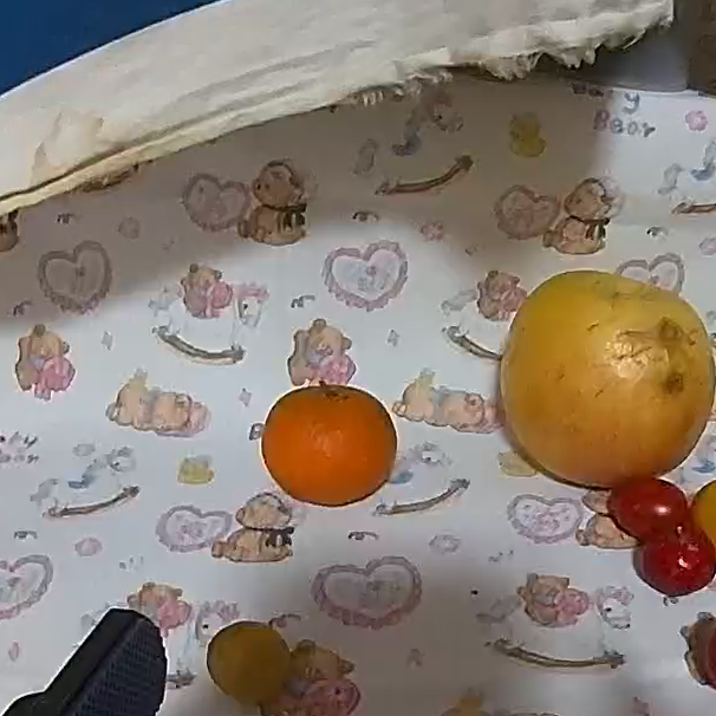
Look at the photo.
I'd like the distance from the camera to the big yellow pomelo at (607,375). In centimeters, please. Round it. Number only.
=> 25
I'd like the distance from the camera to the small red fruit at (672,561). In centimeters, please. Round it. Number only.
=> 23
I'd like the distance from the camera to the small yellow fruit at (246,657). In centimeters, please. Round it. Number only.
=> 19
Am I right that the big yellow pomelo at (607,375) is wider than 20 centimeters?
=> Nope
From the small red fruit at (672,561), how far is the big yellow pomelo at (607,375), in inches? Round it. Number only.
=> 3
